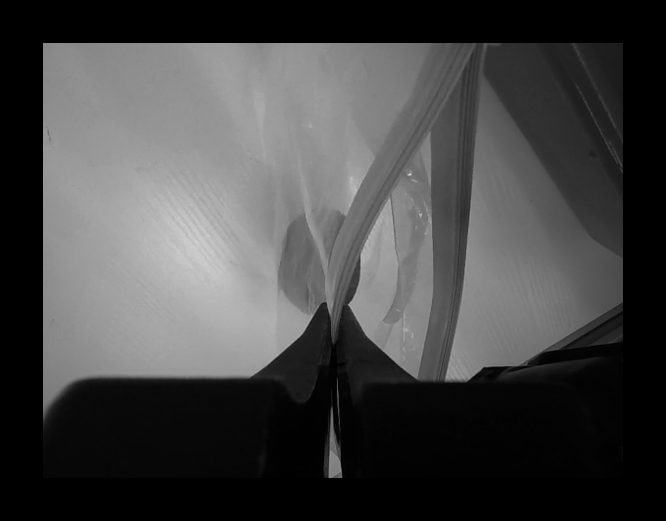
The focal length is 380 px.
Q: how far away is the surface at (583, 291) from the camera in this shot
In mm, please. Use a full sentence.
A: Seen from the camera, the surface at (583, 291) lies at a depth of 375 mm.
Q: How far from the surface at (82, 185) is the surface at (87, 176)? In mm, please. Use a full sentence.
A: In the real scene, the surface at (87, 176) and the surface at (82, 185) are separated by 7 mm, point to point.
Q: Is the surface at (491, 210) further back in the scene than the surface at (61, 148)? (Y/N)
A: Y
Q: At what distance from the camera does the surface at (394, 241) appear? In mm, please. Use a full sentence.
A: Along the camera's viewing axis, the surface at (394, 241) is 303 mm out.
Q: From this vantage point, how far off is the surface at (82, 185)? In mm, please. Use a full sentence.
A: From the viewpoint of this photo, the surface at (82, 185) is 246 mm away.
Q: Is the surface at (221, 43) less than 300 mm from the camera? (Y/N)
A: Y
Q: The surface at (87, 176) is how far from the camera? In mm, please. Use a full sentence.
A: The distance from the camera to the surface at (87, 176) is 244 mm.
